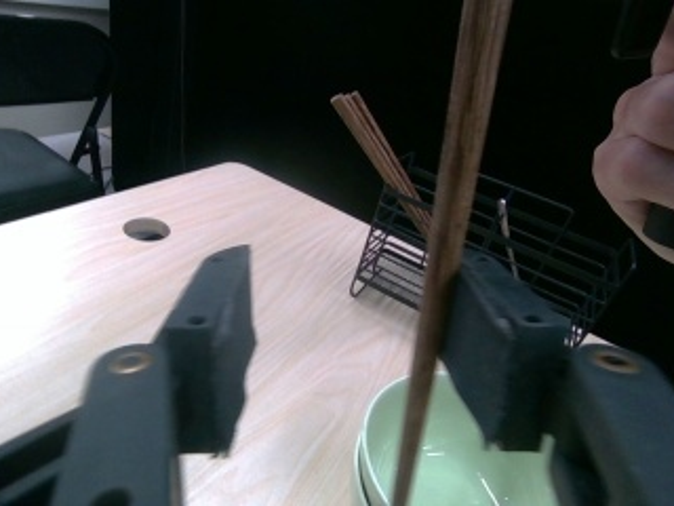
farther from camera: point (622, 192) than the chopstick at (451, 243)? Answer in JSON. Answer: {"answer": true}
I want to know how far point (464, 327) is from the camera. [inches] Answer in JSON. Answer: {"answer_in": 3.3}
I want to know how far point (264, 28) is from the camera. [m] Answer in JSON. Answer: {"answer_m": 1.276}
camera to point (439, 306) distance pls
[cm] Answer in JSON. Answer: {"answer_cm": 8.8}
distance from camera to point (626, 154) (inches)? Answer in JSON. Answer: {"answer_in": 5.8}
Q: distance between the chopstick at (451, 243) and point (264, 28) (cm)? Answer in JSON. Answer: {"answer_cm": 137.1}
